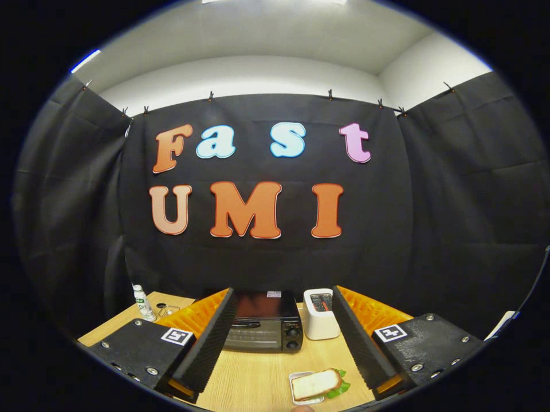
Operator: Give me the depth of the small white bottle seen at <144, 303>. Measure in centimeters.
Robot: 46.7cm
Operator: Can you see whether the white pop-up toaster seen at <320, 313> or the spot at pixel <295, 134> is farther from the camera?
Robot: the spot at pixel <295, 134>
Operator: So how far away from us is the black toaster oven seen at <265, 327> in this picture in centimeters?
Robot: 38.5cm
Operator: What is the distance between the white pop-up toaster seen at <320, 313> and the small white bottle seen at <144, 303>, measured point to point in centimeters?
Robot: 62.4cm
Operator: Checking: how far is the spot at pixel <381, 193> from my camera right now in centimeters?
Robot: 86.3cm
